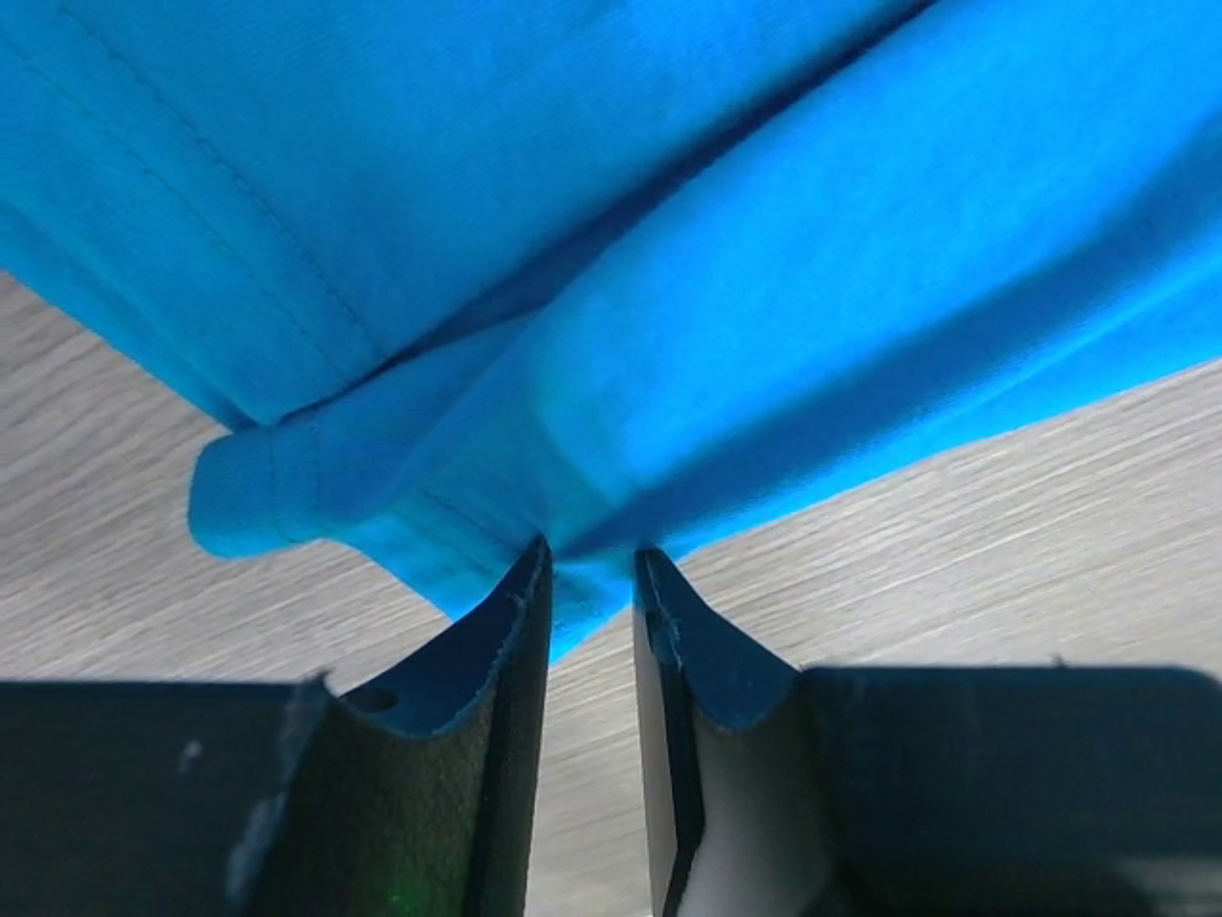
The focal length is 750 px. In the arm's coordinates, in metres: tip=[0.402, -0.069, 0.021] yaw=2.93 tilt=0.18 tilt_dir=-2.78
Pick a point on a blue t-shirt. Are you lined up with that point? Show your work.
Blue t-shirt: at (669, 251)
Going straight down, the gripper lands at: (594, 544)
Gap right in the image ≈ 0.011 m
Gap up in the image ≈ 0.064 m
Image right, in the arm's axes = (cos(yaw), sin(yaw)) = (cos(2.93), sin(2.93)) = (-0.978, 0.210)
Image up, in the arm's axes = (-sin(yaw), cos(yaw)) = (-0.210, -0.978)
Move = gap right × image right + gap up × image up = 0.011 × (-0.978, 0.210) + 0.064 × (-0.210, -0.978) = (-0.024, -0.060) m
Goal = tip + move = (0.402, -0.069) + (-0.024, -0.060) = (0.378, -0.129) m
Distance to move = √((-0.024)² + (-0.060)²) = 0.065 m
Lined up (within 0.02 m)? 0.065 ≥ 0.02, so no
